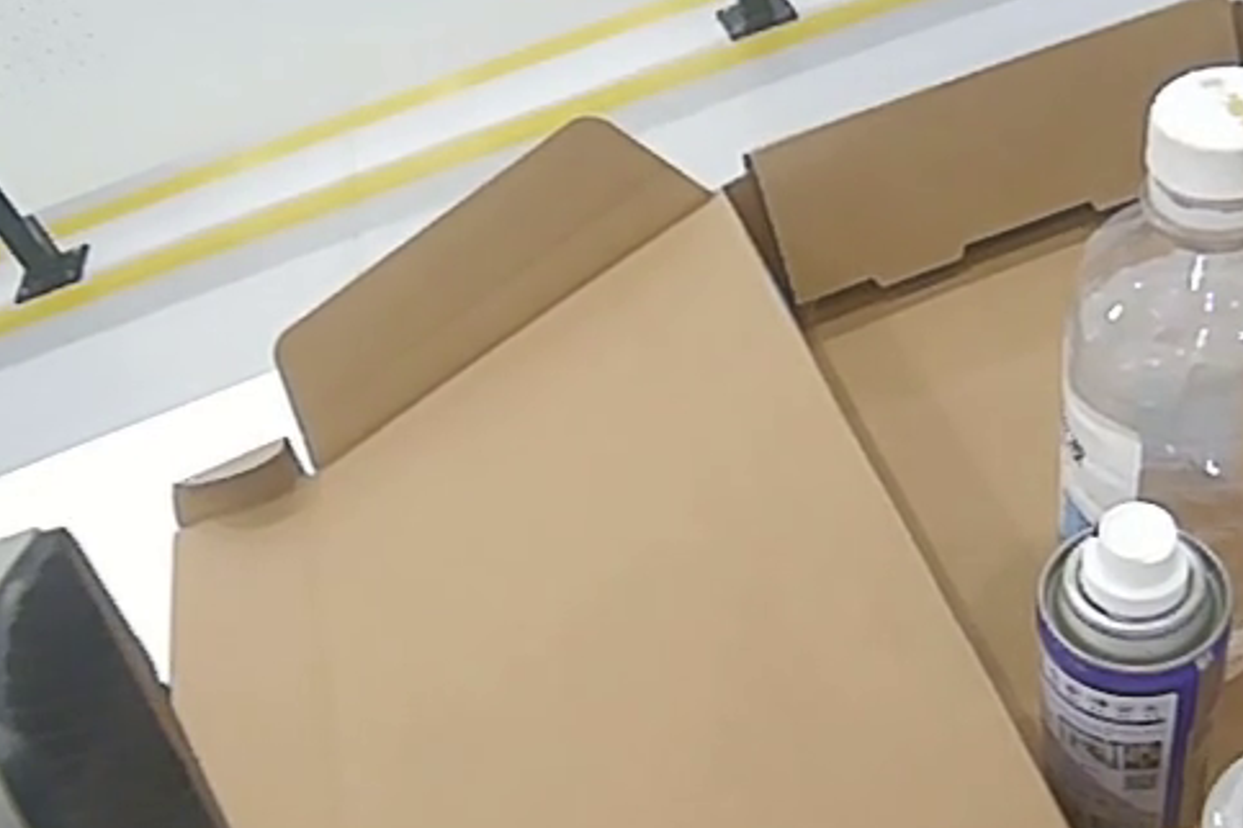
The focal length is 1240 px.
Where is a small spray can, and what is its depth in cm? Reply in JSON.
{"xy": [1133, 605], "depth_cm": 27.3}
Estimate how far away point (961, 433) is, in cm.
45.6
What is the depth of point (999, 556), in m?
0.417
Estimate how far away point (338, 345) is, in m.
0.492
